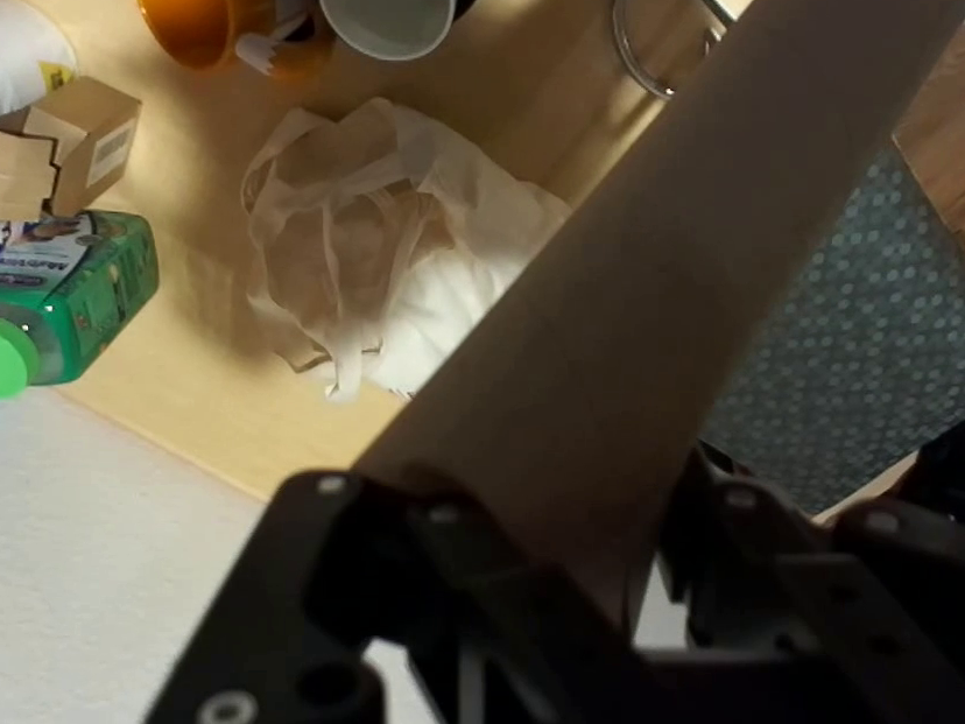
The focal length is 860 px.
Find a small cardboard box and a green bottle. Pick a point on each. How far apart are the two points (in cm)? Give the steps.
Small cardboard box: at (55, 147), depth ≈ 59.4 cm
Green bottle: at (49, 299), depth ≈ 60.5 cm
Offset across the image ≈ 10.5 cm
Depth offset = 60.5 - 59.4 = 1.1 cm
Distance = √(offset across the image² + depth offset²) = √(10.5² + 1.1²) = 10.6 cm
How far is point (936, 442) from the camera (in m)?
1.21
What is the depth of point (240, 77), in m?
0.66
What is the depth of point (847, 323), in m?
1.07
